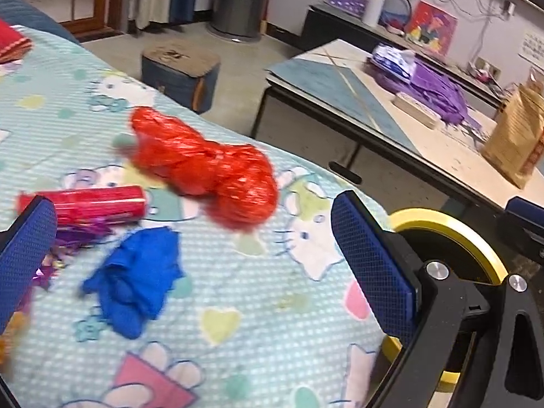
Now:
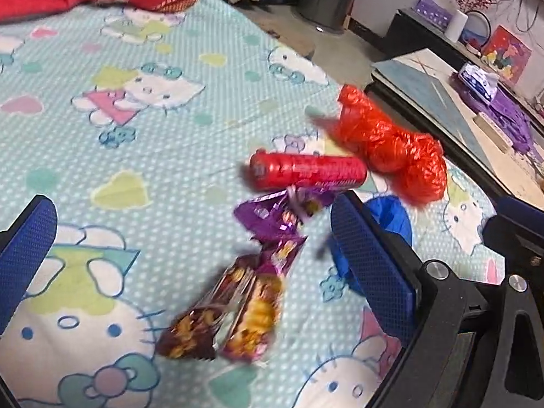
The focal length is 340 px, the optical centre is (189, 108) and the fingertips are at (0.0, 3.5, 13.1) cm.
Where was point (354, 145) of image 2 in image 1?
[162, 170]
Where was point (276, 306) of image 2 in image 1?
[18, 340]
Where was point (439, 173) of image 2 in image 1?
[256, 189]
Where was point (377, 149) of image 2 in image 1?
[179, 171]
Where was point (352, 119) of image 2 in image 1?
[147, 144]
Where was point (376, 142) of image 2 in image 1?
[177, 164]
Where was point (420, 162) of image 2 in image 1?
[229, 180]
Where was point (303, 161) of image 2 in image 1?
[60, 198]
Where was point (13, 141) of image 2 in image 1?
out of view
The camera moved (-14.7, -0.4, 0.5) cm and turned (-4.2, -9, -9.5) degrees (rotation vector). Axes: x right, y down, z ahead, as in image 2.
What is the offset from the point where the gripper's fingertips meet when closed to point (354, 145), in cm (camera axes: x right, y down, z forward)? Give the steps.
Same point in image 1: (162, 170)
Lens distortion: too large to triangulate
Depth ≈ 30.1 cm
Right of the camera ≈ 16.1 cm
Down from the camera ≈ 3.6 cm
From the fingertips = (right, down, depth) − fingertips = (16.1, 3.6, 30.1) − (0.0, 3.5, 13.1) = (16.1, 0.1, 17.0) cm
Is that point where the fingertips would close? no
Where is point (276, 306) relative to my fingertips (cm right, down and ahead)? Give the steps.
Same point in image 1: (18, 340)
Lens distortion: too large to triangulate
Depth ≈ 15.9 cm
Right of the camera ≈ 4.8 cm
Down from the camera ≈ 10.8 cm
From the fingertips = (right, down, depth) − fingertips = (4.8, 10.8, 15.9) − (0.0, 3.5, 13.1) = (4.8, 7.3, 2.8) cm
Is that point where the fingertips would close? no
